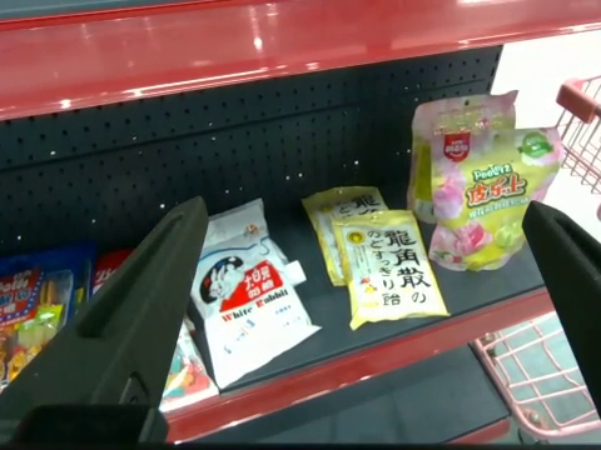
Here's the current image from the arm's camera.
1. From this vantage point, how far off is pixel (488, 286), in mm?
563
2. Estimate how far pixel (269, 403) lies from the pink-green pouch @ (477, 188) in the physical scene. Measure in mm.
374
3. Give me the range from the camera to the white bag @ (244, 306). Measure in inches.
20.7
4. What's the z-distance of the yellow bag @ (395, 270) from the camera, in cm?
56.2
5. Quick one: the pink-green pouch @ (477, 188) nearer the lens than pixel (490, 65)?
yes
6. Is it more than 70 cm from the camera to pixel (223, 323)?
no
